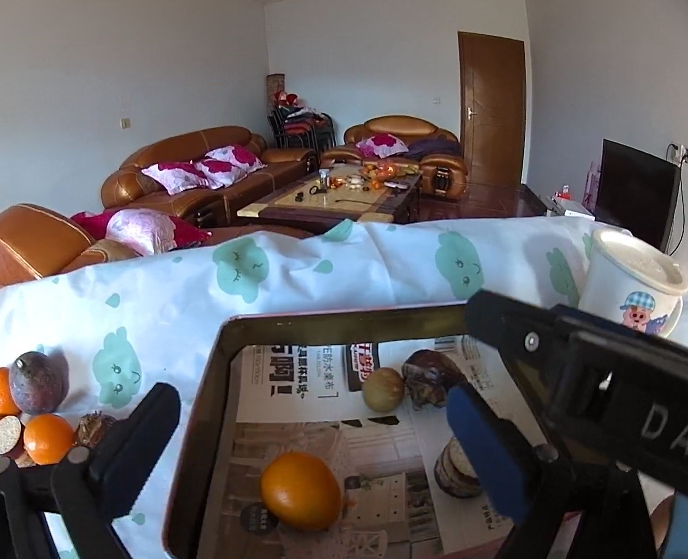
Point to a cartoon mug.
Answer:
[632,282]

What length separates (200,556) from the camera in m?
0.095

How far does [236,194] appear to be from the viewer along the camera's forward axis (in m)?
2.222

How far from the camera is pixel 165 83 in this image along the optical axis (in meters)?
2.313

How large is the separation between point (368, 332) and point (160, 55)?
3404 mm

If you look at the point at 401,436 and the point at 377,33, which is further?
the point at 377,33

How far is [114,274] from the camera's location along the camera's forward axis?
217 mm

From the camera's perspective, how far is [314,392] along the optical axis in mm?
195

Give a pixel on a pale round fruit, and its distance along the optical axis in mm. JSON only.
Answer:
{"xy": [383, 388], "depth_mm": 178}

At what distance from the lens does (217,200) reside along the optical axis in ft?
6.735

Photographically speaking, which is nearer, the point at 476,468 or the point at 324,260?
the point at 476,468

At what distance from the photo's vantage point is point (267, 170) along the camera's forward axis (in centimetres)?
289.2

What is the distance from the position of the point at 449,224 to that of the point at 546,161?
386.8 centimetres

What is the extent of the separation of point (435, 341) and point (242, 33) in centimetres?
461.0

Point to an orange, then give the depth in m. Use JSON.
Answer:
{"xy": [301, 490], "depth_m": 0.113}

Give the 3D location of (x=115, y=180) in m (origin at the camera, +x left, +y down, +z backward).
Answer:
(1.730, -0.796, -1.924)

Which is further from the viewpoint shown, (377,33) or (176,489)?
(377,33)

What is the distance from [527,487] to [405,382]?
13.1 cm

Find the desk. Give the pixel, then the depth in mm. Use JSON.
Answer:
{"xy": [175, 313], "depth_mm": 211}

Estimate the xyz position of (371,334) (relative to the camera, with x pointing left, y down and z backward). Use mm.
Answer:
(-19, 37, -215)

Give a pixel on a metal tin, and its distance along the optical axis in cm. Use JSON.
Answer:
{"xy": [196, 460], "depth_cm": 12.1}

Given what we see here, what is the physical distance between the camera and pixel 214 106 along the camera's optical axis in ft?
10.010
